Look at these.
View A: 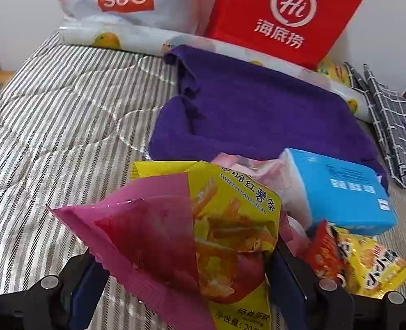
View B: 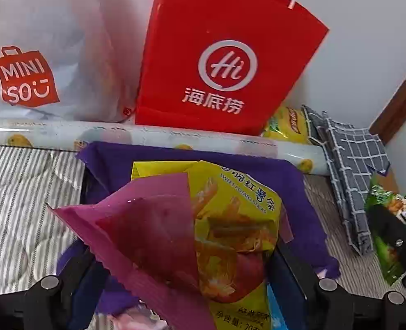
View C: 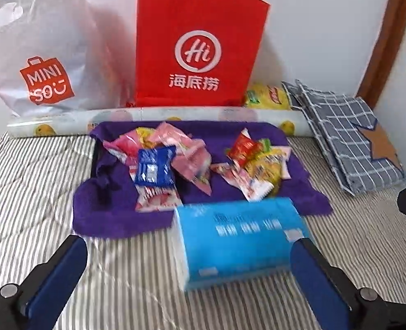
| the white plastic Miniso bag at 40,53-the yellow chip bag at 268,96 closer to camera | The white plastic Miniso bag |
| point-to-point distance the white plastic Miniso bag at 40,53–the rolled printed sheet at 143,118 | 0.225m |
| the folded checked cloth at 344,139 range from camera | 0.513m |
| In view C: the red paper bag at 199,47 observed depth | 0.429m |
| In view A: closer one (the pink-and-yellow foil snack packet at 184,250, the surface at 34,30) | The pink-and-yellow foil snack packet at 184,250 |
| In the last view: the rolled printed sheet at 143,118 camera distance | 0.444m |
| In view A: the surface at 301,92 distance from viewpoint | 0.430m |
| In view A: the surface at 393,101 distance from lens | 0.535m |
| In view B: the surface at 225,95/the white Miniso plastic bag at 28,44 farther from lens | The surface at 225,95 |
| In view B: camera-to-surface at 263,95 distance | 0.387m |
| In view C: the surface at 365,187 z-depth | 0.425m |
